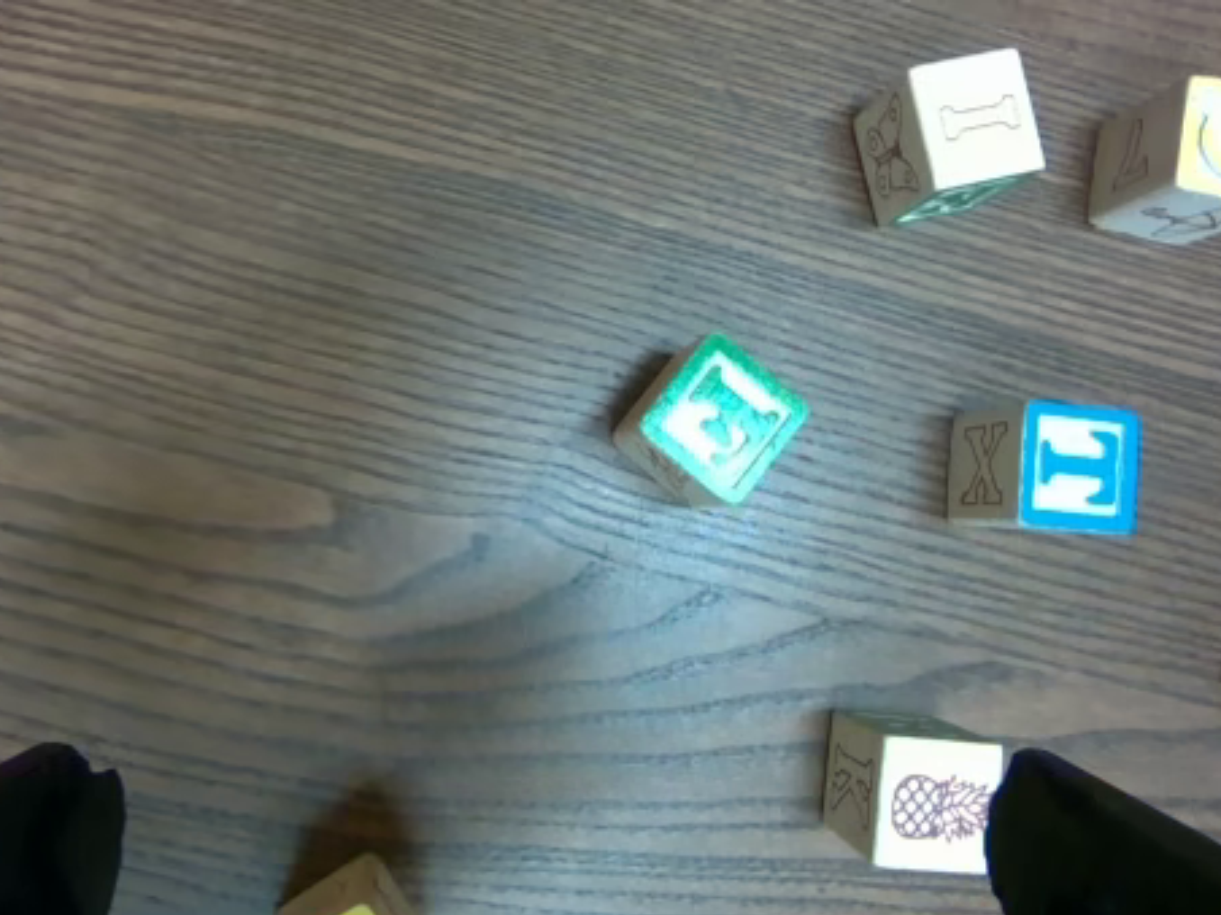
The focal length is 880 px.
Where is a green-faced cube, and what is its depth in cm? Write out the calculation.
Location: (703, 433)
Edges: (663, 485), (759, 365)
Span in the image = √((759 − 663)² + (485 − 365)²) = 154 px
Actual span ≈ 3.6 cm
Distance from the camera = focal length × actual span ÷ span in the image = 880 × 3.6 ÷ 154 = 20.6 cm
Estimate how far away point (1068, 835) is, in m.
0.081
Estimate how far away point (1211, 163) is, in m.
0.217
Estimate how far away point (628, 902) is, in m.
0.226
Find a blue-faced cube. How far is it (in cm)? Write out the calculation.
Location: (1041, 454)
Edges: (1039, 526), (1049, 403)
Span in the image = √((1049 − 1039)² + (526 − 403)²) = 123 px
Actual span ≈ 3.0 cm
Distance from the camera = focal length × actual span ÷ span in the image = 880 × 3.0 ÷ 123 = 21.5 cm
